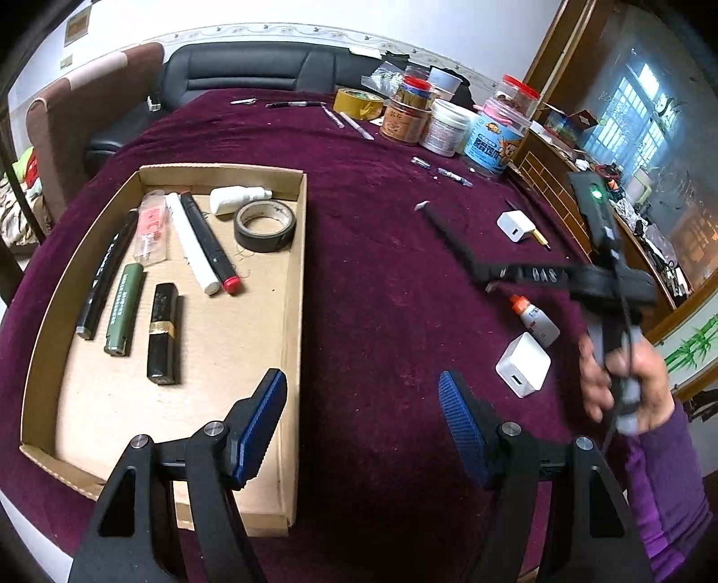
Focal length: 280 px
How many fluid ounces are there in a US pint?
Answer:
16 fluid ounces
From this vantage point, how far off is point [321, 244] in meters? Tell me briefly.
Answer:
About 0.254 metres from the camera.
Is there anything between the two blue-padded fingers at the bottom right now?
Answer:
No, they're open and empty.
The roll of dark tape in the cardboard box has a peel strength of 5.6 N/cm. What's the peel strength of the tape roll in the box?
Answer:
5.6 N/cm
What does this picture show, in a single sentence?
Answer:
An open gripper with blue pads faces a purple-covered table with a cardboard box of small items, while a person's hand holds a black device on the right.
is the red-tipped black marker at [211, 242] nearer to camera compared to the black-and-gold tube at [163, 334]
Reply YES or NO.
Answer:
NO
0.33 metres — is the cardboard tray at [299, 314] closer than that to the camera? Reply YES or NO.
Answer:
YES
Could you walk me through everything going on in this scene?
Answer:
A table covered in dark purple cloth holds a shallow cardboard box with markers, small tubes, a white bottle and a roll of dark tape. More items, including plastic jars, pens and white cube-shaped objects, are spread over the rest of the table, and a hand on the right holds a black device. Behind the table are a black sofa and a brown padded seat, with a cluttered wooden surface off to the right.
